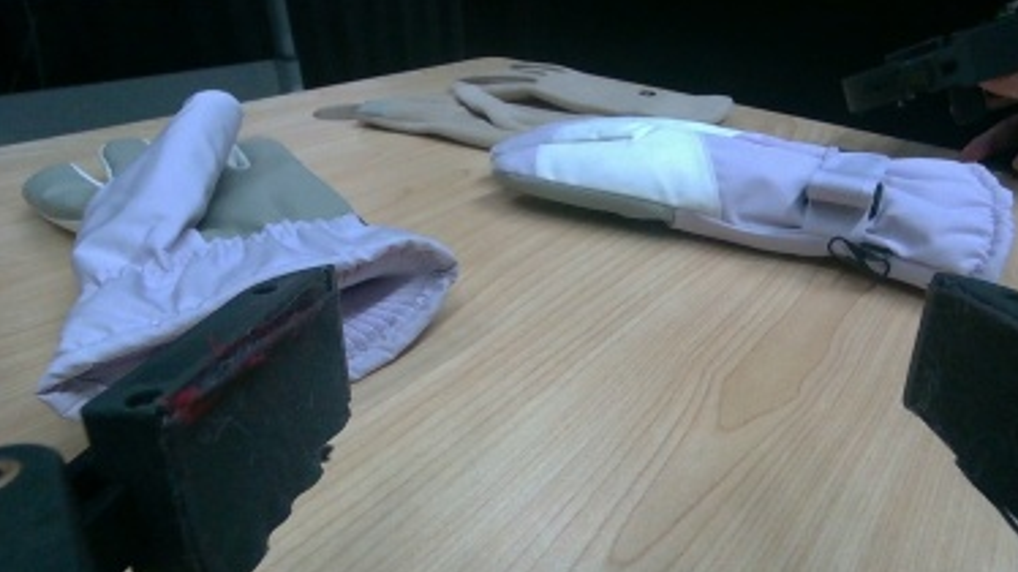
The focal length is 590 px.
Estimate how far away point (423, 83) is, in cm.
56.1
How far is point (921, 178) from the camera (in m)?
0.250
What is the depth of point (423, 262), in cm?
21.3
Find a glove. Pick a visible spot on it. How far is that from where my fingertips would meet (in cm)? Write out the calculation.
Where the fingertips would meet: pixel (622, 311), depth ≈ 11.4 cm
Glove: pixel (910, 216), depth ≈ 24.3 cm
Ahead = object depth - fingertip depth = 24.3 - 11.4 = 12.9 cm
Right of the fingertips ≈ 13.0 cm
Down from the fingertips ≈ -3.1 cm
Total distance = √(ahead² + right² + down²) = √(12.9² + 13.0² + (-3.1)²) = 18.6 cm
